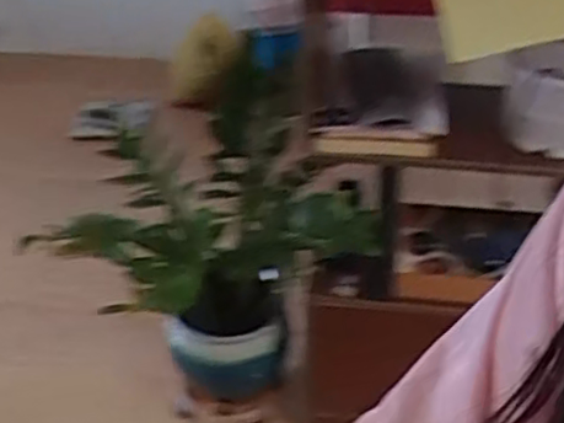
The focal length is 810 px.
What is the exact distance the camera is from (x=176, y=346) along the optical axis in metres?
1.69

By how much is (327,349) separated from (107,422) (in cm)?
56.2

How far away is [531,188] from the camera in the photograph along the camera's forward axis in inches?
63.91

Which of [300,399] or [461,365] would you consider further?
[300,399]

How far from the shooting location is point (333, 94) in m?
1.58

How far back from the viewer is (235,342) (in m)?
1.65

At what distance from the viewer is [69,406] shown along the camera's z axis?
1.93 metres

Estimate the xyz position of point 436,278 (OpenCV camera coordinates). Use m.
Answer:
(0.304, 0.132, 1.594)

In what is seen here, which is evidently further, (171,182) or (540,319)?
(171,182)

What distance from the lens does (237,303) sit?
1.68m

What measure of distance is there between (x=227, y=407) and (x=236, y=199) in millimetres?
464

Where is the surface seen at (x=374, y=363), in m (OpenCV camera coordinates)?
(0.198, 0.327, 1.745)

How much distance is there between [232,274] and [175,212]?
0.706 ft

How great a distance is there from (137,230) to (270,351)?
16.73 inches

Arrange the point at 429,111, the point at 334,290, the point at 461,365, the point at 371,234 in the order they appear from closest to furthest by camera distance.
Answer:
the point at 461,365, the point at 371,234, the point at 429,111, the point at 334,290

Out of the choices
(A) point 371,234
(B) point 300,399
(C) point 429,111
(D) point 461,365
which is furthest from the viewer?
(B) point 300,399

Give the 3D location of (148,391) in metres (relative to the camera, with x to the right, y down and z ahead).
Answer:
(-0.313, 0.420, 1.892)

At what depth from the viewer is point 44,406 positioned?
1.95 metres

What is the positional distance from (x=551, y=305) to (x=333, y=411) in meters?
1.51

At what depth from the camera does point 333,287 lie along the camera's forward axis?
61.88 inches

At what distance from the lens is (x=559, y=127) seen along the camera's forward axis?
1.37 m

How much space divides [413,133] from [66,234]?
1.962 ft

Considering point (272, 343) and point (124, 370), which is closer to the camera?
point (272, 343)
